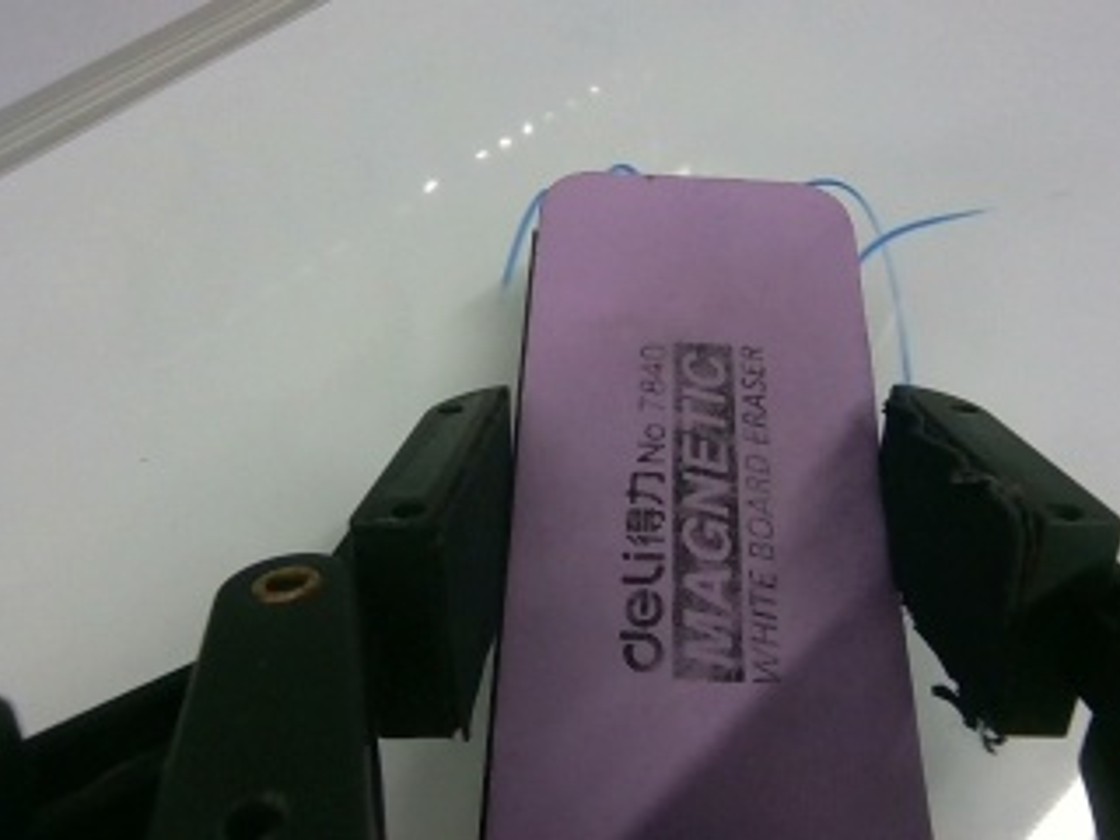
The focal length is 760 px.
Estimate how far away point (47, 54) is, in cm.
19.1
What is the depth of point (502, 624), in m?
0.08
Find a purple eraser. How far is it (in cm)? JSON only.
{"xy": [705, 708], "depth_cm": 7.8}
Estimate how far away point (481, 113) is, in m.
0.17
